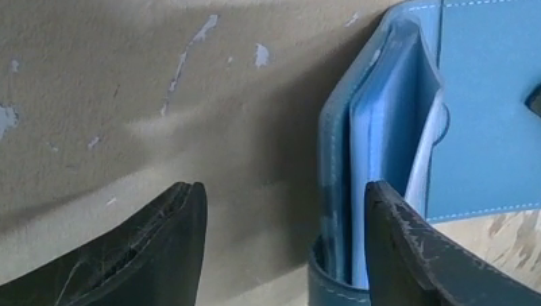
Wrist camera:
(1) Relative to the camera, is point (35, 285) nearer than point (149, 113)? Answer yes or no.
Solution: Yes.
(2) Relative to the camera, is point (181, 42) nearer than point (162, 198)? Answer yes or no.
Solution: No.
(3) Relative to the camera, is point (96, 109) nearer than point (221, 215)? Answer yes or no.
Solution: Yes.
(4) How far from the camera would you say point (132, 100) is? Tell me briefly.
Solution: Depth: 5.9 inches.
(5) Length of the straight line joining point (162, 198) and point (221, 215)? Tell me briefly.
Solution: ~2.4 inches
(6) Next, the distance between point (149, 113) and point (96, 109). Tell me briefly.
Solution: approx 0.6 inches
